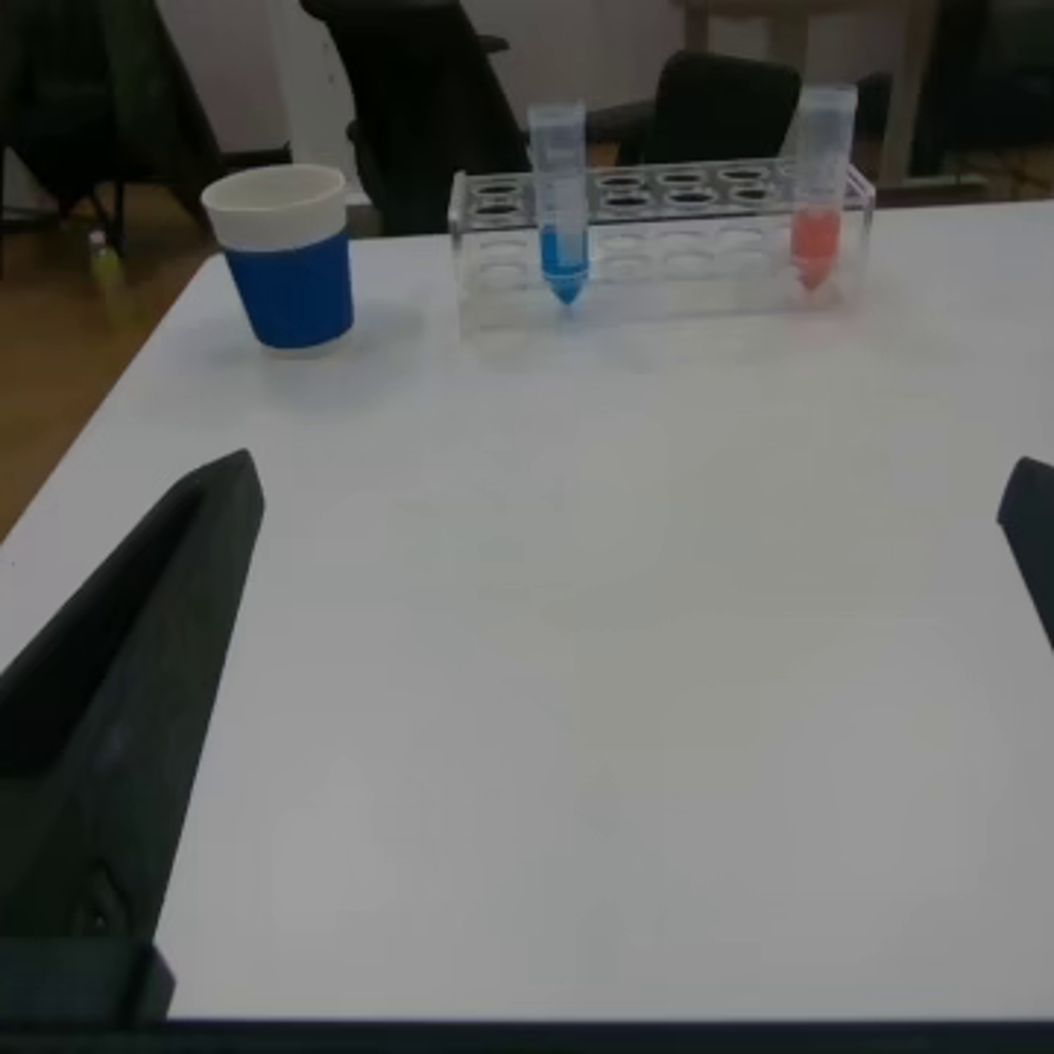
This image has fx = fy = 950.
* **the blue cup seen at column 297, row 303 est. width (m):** 0.06
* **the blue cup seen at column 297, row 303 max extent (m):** 0.10
